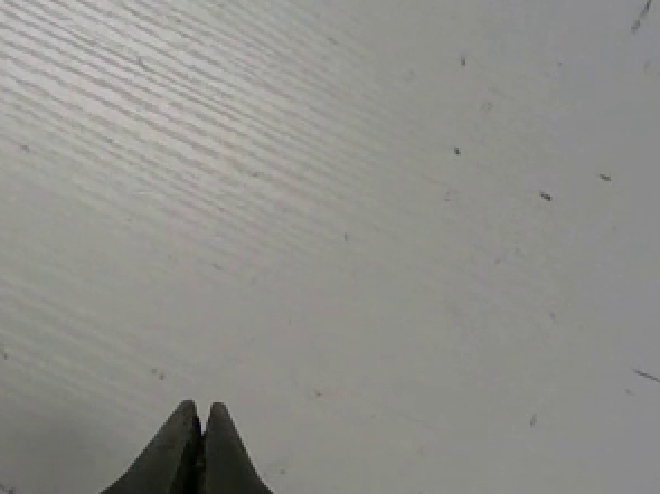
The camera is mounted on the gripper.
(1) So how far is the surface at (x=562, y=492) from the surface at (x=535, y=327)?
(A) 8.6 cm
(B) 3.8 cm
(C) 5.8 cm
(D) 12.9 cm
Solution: C
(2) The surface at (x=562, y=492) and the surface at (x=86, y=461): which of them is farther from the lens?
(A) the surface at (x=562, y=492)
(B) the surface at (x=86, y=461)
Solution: A
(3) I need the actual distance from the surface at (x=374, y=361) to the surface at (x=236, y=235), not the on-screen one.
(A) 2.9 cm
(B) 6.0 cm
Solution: B
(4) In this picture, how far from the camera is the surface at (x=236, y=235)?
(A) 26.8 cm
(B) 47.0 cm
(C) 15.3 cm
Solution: A
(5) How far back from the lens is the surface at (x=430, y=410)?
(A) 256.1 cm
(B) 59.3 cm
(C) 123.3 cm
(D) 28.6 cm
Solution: D
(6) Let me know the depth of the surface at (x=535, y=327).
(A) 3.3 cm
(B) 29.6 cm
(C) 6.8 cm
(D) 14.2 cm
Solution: B
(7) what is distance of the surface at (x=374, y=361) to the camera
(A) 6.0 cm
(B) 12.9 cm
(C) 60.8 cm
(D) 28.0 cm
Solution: D
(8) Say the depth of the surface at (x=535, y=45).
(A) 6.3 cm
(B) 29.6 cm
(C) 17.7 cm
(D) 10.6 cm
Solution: B
